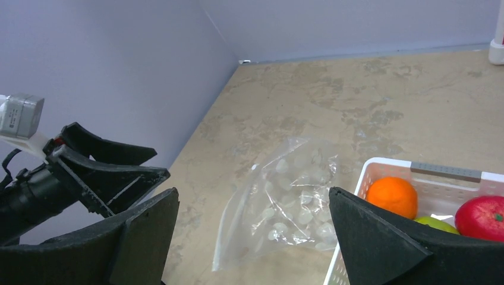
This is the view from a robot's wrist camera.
A robot computes the horizontal offset from the wrinkled red fruit located at (480, 214) to the orange fruit located at (393, 195) in image pixels, with x increasing rightward. Is that offset negative or positive?

negative

Numbering them 1 and 2 from the left in this photo, which gets number 1, the orange fruit located at (393, 195) or the wrinkled red fruit located at (480, 214)?

the orange fruit

To slide the white basket located at (441, 196) to the horizontal centre of the photo, which way should it move, right or left?

left

